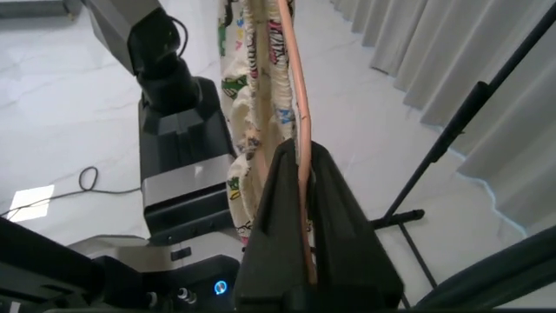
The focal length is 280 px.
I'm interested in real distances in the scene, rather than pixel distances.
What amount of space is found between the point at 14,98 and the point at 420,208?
2.319 meters

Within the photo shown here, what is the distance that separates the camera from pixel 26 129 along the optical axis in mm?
1480

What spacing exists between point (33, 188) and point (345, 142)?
4.978 ft

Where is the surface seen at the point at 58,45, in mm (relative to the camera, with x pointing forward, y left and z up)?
(1992, 1562, 812)

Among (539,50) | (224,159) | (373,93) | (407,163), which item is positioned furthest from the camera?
(373,93)

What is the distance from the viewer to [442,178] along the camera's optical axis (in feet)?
4.580

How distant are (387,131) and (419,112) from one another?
11.03 inches

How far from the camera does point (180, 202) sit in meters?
0.414

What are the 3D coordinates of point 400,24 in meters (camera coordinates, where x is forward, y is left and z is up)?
(1.683, -0.761, 0.810)

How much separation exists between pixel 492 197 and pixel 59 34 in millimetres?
2994

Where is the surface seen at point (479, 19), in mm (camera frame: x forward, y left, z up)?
(1190, -879, 599)

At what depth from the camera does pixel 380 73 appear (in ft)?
6.280

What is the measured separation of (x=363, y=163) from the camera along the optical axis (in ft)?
4.741

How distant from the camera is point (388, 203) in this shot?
130.0 cm

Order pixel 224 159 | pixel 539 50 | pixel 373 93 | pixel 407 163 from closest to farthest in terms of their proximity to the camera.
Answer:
pixel 224 159 → pixel 539 50 → pixel 407 163 → pixel 373 93

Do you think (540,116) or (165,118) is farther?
(540,116)

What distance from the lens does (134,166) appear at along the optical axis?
132.3 centimetres

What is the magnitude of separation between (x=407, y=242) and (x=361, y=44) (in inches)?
60.88

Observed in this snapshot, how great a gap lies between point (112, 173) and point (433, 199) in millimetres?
1510

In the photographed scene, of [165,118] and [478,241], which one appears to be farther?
[478,241]

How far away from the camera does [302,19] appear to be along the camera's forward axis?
2.374m

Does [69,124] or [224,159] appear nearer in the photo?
[224,159]

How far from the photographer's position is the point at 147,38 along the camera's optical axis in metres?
0.370
